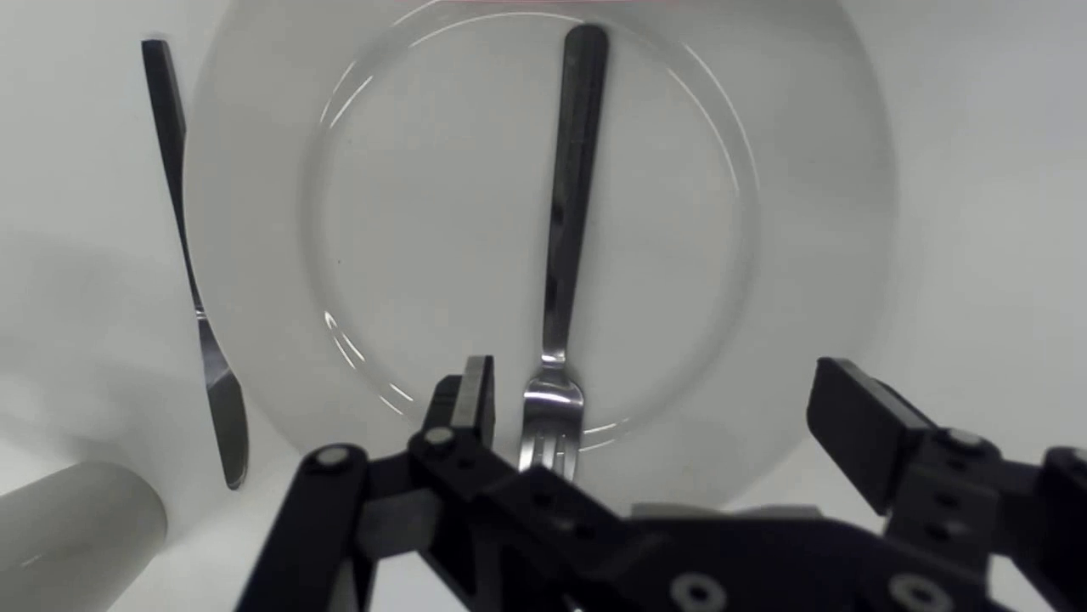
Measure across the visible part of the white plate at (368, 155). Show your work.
Physical span ~ 25.6 cm
Edges: (192, 254), (887, 254)
Span in pixels = 887 - 192 = 695 px
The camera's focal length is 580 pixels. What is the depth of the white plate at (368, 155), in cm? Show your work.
Depth = focal length * physical span / span in pixels = 580 * 25.6 / 695 = 21.4 cm
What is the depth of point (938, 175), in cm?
20.7
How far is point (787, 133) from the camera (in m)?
0.195
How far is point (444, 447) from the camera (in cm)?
11.0
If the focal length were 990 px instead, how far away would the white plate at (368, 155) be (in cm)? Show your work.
Depth = focal length * physical span / span in pixels = 990 * 25.6 / 695 = 36.5 cm
